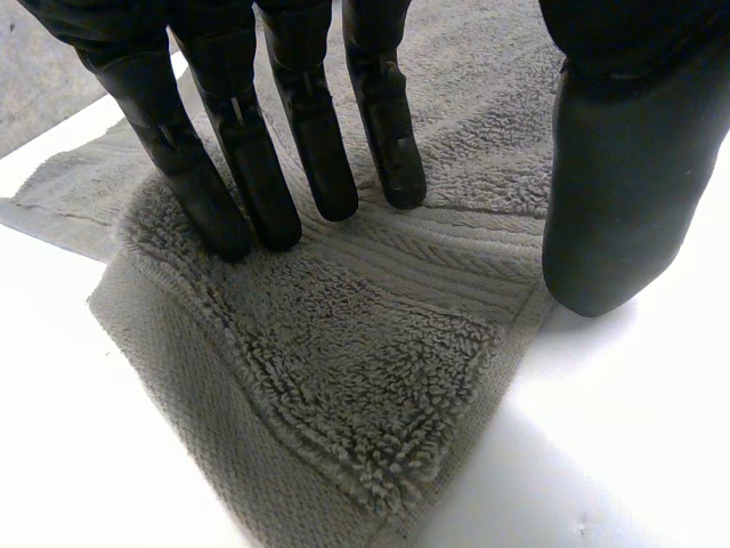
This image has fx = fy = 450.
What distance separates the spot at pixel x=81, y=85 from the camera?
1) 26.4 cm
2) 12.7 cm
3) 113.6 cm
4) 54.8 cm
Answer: 4)
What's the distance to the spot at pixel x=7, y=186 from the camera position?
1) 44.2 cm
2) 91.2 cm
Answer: 1)
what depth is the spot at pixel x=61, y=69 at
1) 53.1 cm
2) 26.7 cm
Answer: 1)
